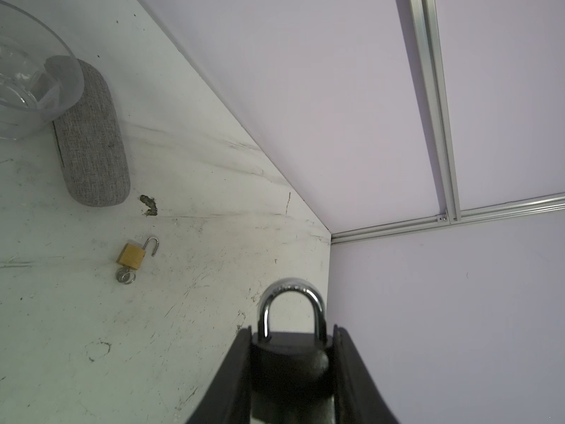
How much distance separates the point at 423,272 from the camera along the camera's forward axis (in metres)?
0.688

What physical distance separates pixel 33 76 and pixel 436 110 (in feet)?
1.908

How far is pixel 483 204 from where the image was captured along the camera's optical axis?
25.22 inches

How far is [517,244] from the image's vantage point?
590 mm

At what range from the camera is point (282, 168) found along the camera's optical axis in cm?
67.3

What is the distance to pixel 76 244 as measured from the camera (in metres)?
0.278

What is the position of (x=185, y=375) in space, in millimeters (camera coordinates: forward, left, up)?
(350, 137, -218)

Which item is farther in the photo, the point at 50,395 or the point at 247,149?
the point at 247,149

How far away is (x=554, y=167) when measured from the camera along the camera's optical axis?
514 millimetres

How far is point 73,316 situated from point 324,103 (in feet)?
1.661

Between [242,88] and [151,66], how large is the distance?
17.5 centimetres

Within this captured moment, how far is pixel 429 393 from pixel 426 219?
437 mm

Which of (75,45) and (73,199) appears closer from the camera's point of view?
(73,199)

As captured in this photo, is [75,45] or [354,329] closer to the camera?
[75,45]

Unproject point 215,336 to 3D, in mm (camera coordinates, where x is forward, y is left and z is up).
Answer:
(400, 110, -191)

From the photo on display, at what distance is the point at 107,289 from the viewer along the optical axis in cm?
29.4

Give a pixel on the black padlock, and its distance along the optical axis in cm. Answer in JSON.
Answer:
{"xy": [287, 363], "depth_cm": 7.9}

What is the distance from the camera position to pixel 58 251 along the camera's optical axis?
0.265m
